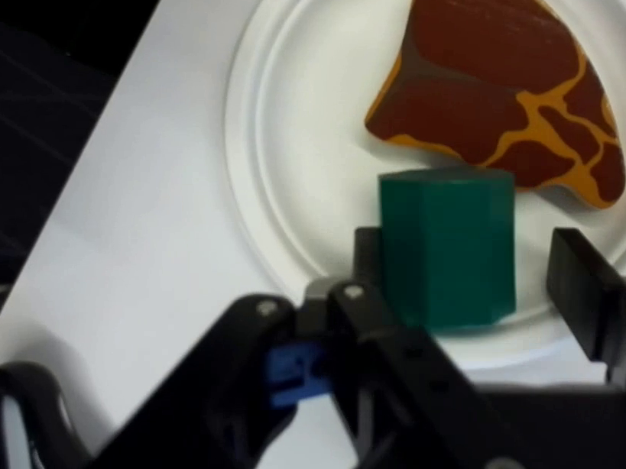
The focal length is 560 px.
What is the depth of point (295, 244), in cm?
18.8
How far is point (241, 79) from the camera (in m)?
0.185
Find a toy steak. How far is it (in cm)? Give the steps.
Position in the image: (495, 75)
Edge pixels: (403, 39), (611, 114)
Span in pixels = √((611 − 403)² + (114 − 39)²) = 221 px
Real span ≈ 6.9 cm
Depth = focal length × real span / span in pixels = 560 × 6.9 / 221 = 17.5 cm
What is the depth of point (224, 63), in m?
0.196
